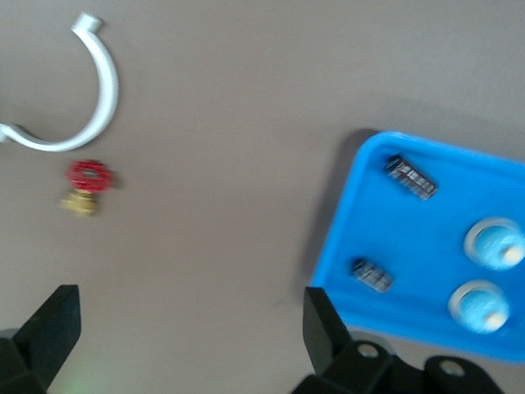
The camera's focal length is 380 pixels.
> From the camera's view, which side of the red valve near x=87, y=181, right or left, is nearer to the gripper?
right
> To keep the part of the tray near x=416, y=228 in the shot while discarding one half, left or right, which half goes?
left
